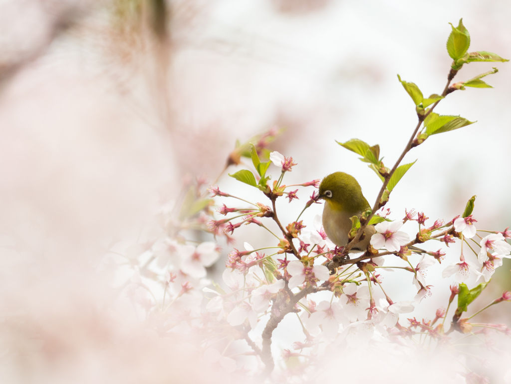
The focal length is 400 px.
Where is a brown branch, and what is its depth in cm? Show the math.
Pixel: (392, 169)
Endpoints: (345, 253), (454, 70)
Apparent size = sqrt((454 - 345)**2 + (253 - 70)**2) = 213 px
True size ~ 14.3 cm
Depth = focal length * true size / apparent size = 400 * 14.3 / 213 = 26.9 cm
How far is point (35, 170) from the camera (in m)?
0.374
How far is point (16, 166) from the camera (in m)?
0.378
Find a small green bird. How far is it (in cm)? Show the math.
Pixel: (344, 209)
Endpoints: (335, 172), (354, 252)
Apparent size = sqrt((354 - 335)**2 + (252 - 172)**2) = 82 px
True size ~ 7.4 cm
Depth = focal length * true size / apparent size = 400 * 7.4 / 82 = 36.1 cm
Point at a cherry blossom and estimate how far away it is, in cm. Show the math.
Pixel: (305, 274)
Endpoints: (289, 274), (329, 273)
Apparent size = sqrt((329 - 289)**2 + (274 - 273)**2) = 40 px
True size ~ 3.0 cm
Depth = focal length * true size / apparent size = 400 * 3.0 / 40 = 30.0 cm
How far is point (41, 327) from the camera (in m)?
0.278
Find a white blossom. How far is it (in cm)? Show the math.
Pixel: (389, 236)
Endpoints: (371, 237), (408, 236)
Apparent size = sqrt((408 - 371)**2 + (237 - 236)**2) = 37 px
True size ~ 2.8 cm
Depth = focal length * true size / apparent size = 400 * 2.8 / 37 = 30.3 cm
